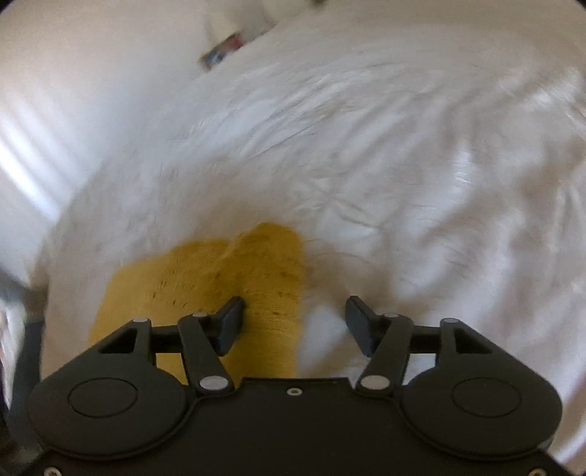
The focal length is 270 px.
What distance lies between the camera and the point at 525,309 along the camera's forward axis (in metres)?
0.10

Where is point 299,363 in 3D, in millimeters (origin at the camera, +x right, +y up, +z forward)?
(1, -62, 135)

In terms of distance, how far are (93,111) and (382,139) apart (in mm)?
1600

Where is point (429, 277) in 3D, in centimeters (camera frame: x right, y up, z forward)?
(7.0, -1.7, 13.3)

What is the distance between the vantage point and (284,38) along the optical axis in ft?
2.42

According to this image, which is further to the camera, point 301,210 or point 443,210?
point 301,210

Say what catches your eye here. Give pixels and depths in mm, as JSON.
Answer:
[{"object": "bedspread", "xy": [403, 165], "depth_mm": 191}]

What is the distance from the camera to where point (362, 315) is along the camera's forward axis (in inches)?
4.24

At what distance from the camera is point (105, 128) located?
3.777 ft

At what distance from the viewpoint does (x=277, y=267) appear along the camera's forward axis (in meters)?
0.15

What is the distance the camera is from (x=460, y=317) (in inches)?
4.44

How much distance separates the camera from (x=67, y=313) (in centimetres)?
29.2

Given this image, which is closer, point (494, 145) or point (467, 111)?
point (494, 145)

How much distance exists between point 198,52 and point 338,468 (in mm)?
1983

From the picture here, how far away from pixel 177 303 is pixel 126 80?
5.454 feet

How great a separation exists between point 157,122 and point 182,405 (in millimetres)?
842

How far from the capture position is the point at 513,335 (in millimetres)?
94

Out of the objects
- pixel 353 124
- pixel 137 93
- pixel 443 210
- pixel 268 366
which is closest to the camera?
pixel 268 366
